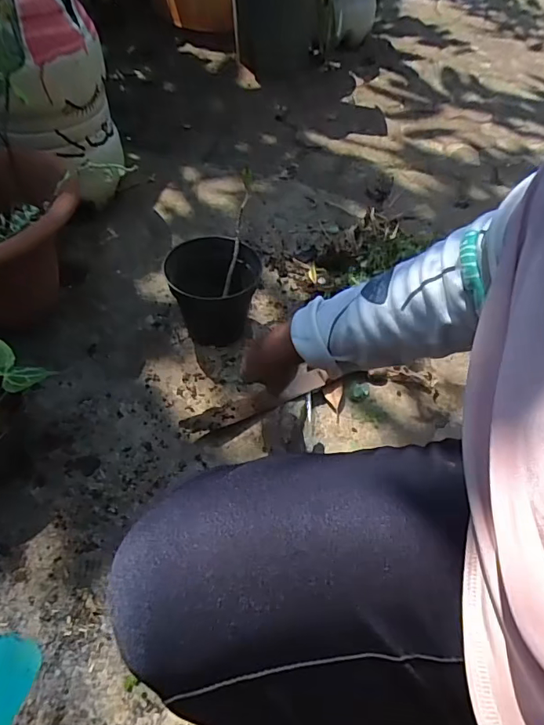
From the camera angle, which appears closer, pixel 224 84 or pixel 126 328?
pixel 126 328

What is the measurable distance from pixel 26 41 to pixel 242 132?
687 millimetres

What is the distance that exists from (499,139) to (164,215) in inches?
40.14

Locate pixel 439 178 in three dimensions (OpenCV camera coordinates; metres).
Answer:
(0.433, -0.472, 1.236)

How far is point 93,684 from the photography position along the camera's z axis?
1.559 ft

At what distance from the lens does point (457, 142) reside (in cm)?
135.9

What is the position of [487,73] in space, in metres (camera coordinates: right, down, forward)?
(0.754, -1.008, 1.687)

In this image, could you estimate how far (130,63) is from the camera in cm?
148.5

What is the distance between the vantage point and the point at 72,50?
73.5cm

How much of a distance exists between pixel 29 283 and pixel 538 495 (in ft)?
2.420

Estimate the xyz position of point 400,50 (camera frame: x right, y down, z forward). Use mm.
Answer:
(469, -1136, 1768)

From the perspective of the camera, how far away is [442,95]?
1522mm

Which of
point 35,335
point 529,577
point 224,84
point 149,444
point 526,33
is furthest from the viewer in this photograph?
point 526,33

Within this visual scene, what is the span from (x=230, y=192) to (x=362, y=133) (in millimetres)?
513

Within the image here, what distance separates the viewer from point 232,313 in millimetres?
688

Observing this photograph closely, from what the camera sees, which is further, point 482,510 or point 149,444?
point 149,444

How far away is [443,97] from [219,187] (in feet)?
3.001

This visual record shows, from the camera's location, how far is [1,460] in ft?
2.013

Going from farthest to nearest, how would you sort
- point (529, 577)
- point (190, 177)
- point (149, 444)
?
point (190, 177), point (149, 444), point (529, 577)

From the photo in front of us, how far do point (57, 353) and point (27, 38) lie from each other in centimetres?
44.1

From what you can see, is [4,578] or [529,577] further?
[4,578]

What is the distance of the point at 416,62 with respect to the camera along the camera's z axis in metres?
1.692

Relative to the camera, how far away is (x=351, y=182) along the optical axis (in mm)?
1215
